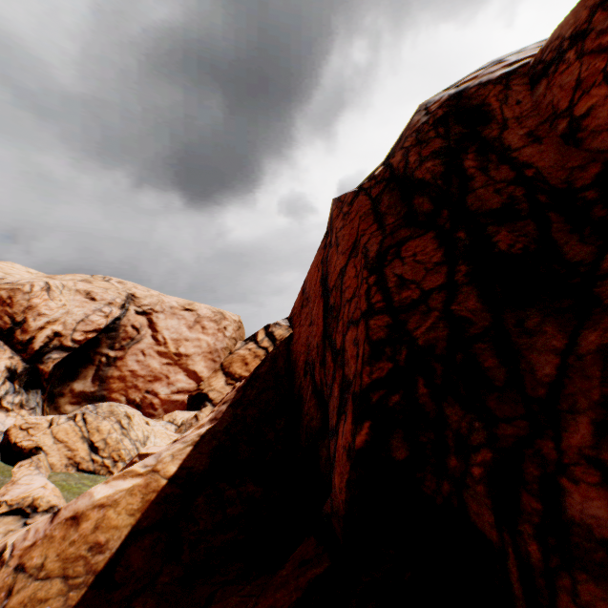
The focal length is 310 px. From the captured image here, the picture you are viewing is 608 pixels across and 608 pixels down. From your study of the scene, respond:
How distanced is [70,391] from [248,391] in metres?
30.6

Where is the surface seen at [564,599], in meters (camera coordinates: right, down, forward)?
(2.47, 2.80, 2.89)

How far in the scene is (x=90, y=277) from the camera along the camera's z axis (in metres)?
40.5

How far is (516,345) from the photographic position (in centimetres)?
454

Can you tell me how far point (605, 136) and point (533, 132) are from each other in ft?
4.77

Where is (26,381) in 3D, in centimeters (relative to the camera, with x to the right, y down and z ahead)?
(-2633, 734, 2895)

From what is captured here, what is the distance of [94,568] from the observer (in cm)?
773

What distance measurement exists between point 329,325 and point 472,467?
5.33 metres

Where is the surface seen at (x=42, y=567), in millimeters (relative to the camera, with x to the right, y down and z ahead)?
(-6599, 6656, 7698)

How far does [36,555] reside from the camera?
7948 millimetres

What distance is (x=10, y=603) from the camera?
23.6ft

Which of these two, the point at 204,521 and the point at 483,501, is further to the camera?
the point at 204,521

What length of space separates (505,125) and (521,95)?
0.84 meters

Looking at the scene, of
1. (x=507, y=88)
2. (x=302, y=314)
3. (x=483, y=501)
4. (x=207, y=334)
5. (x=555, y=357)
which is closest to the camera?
(x=483, y=501)

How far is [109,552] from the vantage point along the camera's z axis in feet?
26.2

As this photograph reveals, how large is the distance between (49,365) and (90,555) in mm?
29467

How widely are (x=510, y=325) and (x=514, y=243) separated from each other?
5.22ft

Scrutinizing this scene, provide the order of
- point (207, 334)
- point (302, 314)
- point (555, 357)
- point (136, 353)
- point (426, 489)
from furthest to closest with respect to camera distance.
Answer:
point (207, 334) → point (136, 353) → point (302, 314) → point (426, 489) → point (555, 357)

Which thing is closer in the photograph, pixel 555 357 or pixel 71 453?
pixel 555 357

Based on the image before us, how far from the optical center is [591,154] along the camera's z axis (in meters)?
5.53

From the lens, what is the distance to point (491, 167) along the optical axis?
6.68 m

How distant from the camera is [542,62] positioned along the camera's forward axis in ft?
21.6

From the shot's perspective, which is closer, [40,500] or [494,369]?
[494,369]
